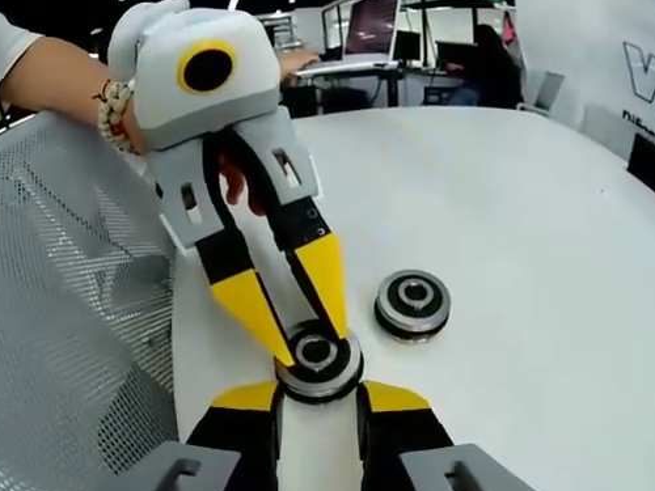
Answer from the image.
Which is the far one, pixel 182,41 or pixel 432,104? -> Pixel 432,104.
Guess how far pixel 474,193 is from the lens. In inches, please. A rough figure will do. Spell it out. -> Eleven inches.
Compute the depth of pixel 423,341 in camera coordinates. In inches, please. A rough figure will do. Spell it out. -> Six inches.
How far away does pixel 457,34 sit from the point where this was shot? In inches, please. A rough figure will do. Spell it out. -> One hundred one inches.
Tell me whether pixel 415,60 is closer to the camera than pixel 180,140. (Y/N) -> N.
